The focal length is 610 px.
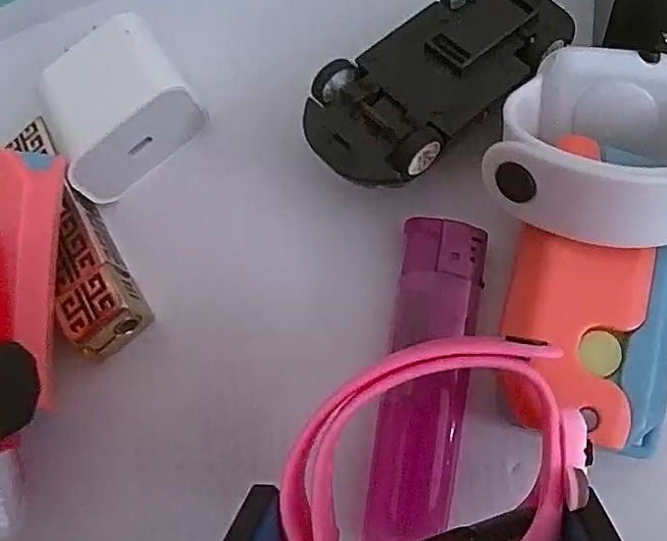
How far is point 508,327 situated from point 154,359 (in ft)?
0.310

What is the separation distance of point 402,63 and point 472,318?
65 mm

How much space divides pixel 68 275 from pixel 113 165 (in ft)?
0.112

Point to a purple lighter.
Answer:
[430,373]

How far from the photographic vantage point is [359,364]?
14.9 cm

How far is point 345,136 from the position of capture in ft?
0.462

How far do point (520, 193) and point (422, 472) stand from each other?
0.065m

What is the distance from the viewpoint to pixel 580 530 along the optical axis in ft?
0.289

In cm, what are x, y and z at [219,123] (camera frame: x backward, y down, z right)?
(-17.8, -4.5, -3.5)

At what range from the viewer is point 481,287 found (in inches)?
5.65

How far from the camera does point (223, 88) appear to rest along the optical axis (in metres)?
0.182

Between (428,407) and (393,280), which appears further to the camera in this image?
(393,280)

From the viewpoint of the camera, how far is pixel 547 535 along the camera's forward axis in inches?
3.77

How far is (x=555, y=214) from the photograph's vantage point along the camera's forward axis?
0.120 meters

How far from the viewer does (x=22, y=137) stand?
0.572 ft

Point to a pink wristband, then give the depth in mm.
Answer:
(435,464), 129 mm

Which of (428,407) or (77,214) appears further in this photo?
(77,214)

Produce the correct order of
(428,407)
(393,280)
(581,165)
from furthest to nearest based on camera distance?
1. (393,280)
2. (428,407)
3. (581,165)

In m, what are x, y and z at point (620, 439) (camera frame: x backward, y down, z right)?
(-0.112, 0.035, 0.059)
